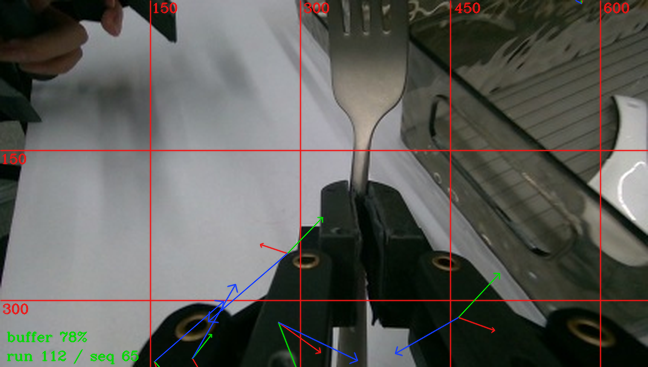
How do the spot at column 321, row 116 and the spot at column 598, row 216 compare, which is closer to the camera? the spot at column 598, row 216
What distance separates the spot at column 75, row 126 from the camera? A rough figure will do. about 0.28 m
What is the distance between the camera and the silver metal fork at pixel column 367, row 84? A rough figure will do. about 0.11 m
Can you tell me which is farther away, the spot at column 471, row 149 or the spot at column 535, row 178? the spot at column 471, row 149
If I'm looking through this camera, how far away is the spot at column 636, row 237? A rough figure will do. about 0.09 m
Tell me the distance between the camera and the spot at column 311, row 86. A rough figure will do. about 0.27 m
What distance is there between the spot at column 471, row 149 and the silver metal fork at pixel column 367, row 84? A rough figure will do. about 0.13 m
